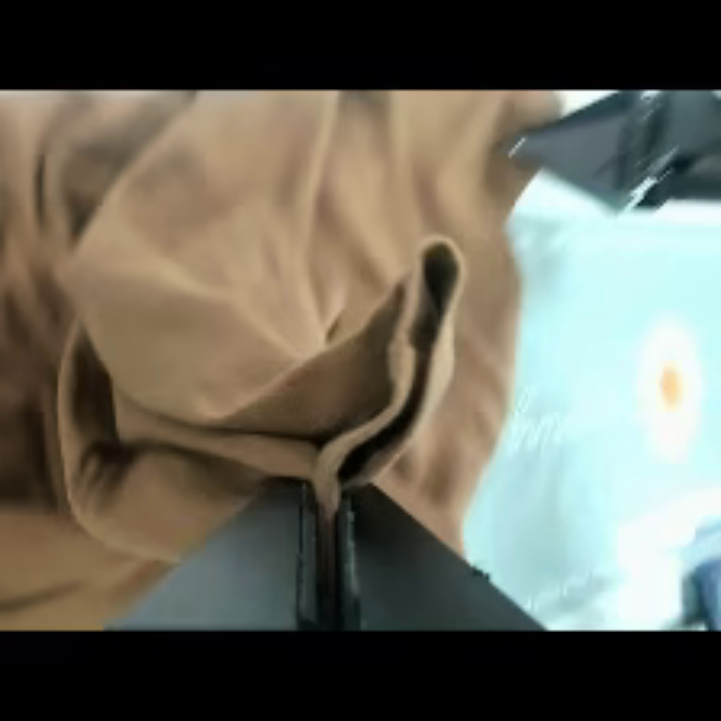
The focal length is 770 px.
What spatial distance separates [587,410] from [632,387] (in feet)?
0.208

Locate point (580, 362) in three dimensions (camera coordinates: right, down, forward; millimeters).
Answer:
(172, -8, 544)

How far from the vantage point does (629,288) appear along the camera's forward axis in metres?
0.586

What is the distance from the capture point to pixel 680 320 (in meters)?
0.639

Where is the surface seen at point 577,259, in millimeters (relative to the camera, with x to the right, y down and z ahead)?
(169, -80, 540)

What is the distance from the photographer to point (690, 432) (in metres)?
0.651

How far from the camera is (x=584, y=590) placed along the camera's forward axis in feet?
1.789

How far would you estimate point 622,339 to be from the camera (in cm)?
58.0

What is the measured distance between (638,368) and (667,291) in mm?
77

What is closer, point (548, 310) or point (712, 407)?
point (548, 310)

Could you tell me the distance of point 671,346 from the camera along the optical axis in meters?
0.628

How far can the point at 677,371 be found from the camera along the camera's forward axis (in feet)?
2.085

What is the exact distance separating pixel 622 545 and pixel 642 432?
0.289 feet

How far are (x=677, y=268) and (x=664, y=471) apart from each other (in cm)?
16.7

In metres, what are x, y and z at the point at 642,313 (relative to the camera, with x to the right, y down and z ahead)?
(0.237, -0.046, 0.598)

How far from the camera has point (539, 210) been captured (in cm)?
50.9

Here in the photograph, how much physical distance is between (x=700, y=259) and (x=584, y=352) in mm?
199

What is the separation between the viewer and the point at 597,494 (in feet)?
1.833

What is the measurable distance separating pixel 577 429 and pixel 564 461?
0.026 metres
